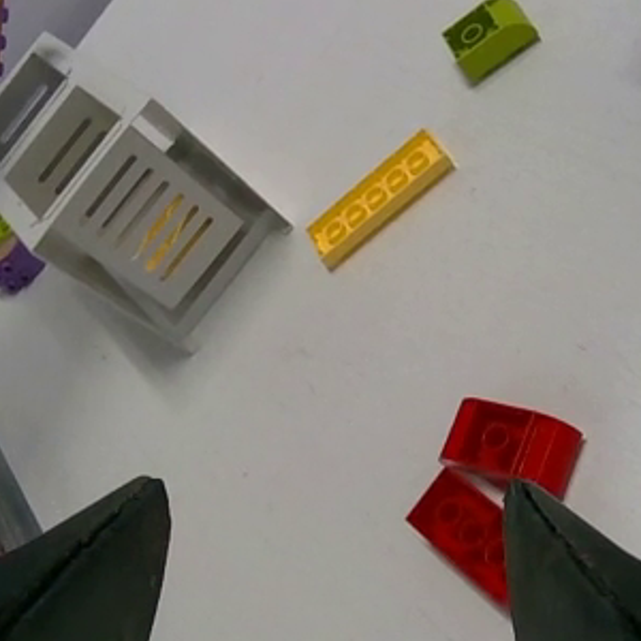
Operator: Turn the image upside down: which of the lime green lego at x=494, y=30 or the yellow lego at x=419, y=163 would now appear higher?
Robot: the yellow lego
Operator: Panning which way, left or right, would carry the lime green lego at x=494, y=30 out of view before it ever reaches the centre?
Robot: left
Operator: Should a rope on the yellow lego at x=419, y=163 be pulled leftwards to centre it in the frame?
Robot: yes
